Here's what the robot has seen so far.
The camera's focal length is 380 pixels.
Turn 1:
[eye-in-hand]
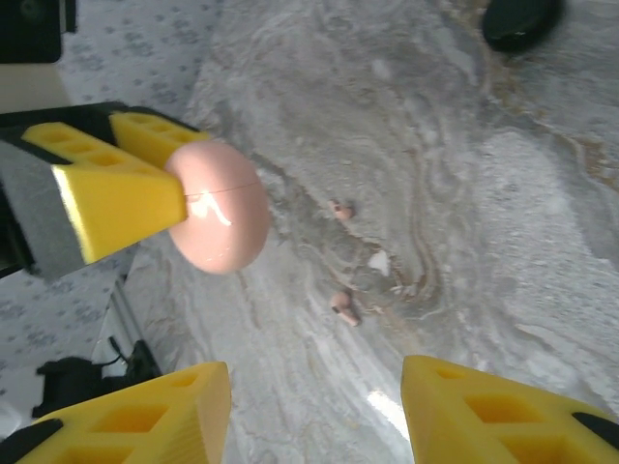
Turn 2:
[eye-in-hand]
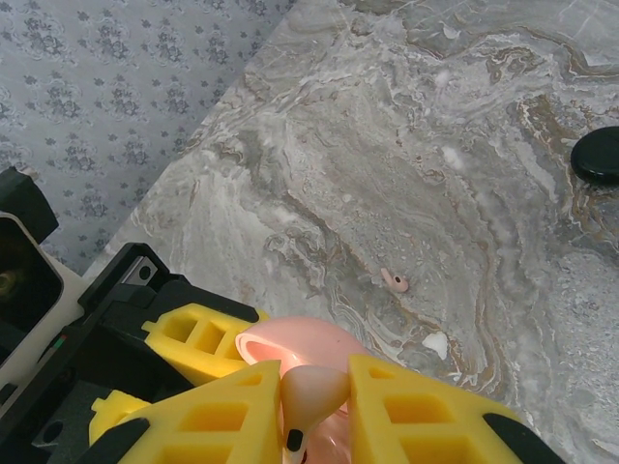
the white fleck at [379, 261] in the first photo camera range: 0.302 m
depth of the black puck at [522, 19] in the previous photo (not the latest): 0.237 m
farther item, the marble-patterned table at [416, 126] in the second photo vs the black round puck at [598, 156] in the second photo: The marble-patterned table
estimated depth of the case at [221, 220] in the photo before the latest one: 0.124 m
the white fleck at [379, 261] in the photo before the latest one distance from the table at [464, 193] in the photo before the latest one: 0.083 m
